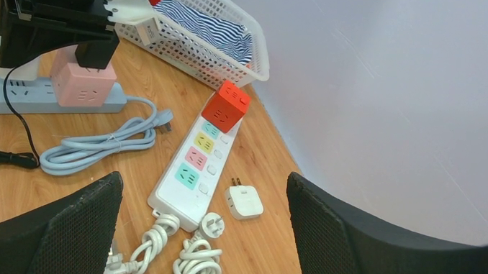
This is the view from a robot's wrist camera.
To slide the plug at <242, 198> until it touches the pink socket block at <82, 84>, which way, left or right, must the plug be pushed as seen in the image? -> left
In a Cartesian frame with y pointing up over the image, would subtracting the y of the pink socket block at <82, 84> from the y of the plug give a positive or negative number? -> negative
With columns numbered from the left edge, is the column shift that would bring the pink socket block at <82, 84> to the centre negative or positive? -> positive
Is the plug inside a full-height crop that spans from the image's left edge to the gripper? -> no
